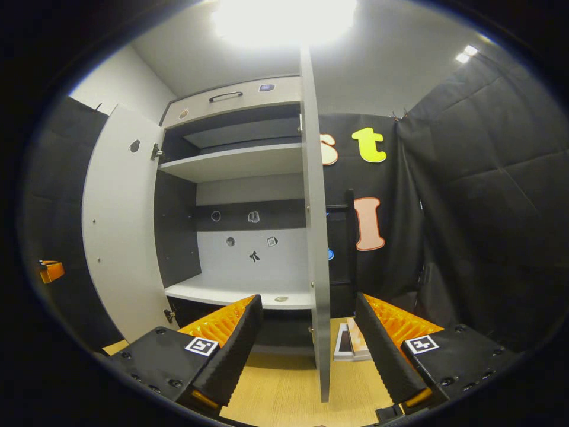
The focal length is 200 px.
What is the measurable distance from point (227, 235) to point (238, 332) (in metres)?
0.64

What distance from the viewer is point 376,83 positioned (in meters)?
1.00

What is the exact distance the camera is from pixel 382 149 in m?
0.97

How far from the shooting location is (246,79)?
1.301 ft

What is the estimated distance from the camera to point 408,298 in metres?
0.80

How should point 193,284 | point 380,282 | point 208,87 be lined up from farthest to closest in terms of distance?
1. point 380,282
2. point 193,284
3. point 208,87

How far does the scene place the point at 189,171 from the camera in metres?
0.55

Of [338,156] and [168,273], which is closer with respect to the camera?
[168,273]

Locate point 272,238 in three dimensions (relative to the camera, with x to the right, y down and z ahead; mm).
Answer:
(-45, 104, 689)

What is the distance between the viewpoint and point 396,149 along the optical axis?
3.152 ft

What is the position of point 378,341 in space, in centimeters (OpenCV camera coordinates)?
(5.0, 8.3, 7.5)

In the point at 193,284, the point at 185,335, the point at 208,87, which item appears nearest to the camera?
the point at 185,335

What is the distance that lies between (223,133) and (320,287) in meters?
0.64

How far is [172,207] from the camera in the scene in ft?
1.88

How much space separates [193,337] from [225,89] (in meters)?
0.60

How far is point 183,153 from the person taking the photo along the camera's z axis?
1.978ft

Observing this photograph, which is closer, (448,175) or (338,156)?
(448,175)

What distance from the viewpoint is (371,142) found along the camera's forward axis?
3.240 ft

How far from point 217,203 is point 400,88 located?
1.50 m

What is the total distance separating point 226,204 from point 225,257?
22.7 cm

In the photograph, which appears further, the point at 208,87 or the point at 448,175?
the point at 448,175

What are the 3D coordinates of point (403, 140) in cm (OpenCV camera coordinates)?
(70.6, -51.6, 91.8)

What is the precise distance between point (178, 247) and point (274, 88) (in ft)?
2.10
